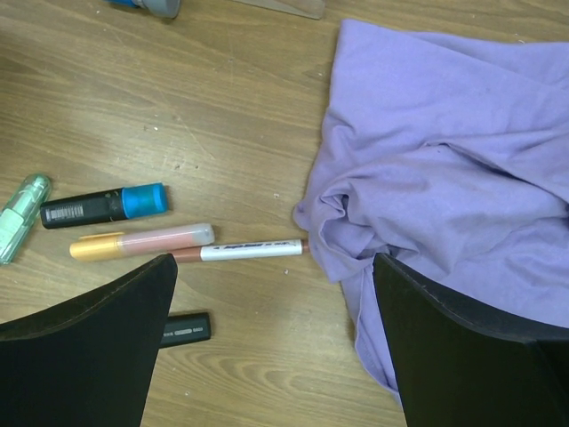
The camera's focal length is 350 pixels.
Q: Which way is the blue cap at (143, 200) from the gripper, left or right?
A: left
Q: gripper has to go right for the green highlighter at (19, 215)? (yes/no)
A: No
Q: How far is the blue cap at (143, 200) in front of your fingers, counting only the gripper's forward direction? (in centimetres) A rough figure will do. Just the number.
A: 12
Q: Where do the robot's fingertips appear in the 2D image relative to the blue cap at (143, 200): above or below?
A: Below
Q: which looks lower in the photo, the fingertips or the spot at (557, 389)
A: The spot at (557, 389)
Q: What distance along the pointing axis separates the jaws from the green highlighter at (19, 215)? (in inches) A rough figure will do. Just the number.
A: 4
